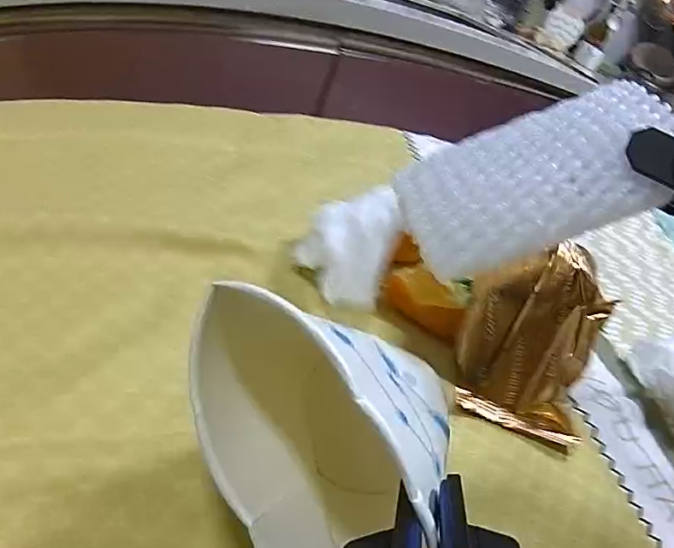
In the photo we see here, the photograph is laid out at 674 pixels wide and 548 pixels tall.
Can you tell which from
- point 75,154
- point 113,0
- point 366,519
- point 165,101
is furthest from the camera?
point 165,101

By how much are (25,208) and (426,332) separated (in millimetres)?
216

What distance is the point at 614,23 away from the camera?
1.686 meters

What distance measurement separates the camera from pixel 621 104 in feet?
0.586

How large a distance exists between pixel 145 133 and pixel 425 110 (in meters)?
0.619

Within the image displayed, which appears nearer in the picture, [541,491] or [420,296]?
[541,491]

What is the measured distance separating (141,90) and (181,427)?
53.9 centimetres

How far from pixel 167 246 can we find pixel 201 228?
0.025 meters

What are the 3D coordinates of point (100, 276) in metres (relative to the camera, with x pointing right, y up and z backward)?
(-0.104, 0.002, -0.216)

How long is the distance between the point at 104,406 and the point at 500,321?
165 millimetres

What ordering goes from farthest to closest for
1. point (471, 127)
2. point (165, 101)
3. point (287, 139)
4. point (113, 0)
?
point (471, 127) > point (165, 101) > point (113, 0) > point (287, 139)

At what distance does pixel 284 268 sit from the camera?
0.257 meters

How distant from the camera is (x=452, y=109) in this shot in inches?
34.94

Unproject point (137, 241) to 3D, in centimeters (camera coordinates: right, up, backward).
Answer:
(-9.6, 1.8, -24.1)

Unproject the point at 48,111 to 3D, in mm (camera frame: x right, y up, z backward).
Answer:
(-209, 122, -326)

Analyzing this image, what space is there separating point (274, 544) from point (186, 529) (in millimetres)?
29

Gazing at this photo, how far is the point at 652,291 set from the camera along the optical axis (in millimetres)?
398

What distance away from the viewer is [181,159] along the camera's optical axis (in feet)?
1.045

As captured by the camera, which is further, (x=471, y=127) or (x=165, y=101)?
(x=471, y=127)

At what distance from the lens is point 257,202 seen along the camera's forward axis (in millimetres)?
302

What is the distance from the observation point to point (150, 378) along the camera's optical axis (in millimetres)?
182

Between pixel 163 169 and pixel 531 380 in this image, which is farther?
pixel 163 169

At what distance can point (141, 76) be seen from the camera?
58.0 cm
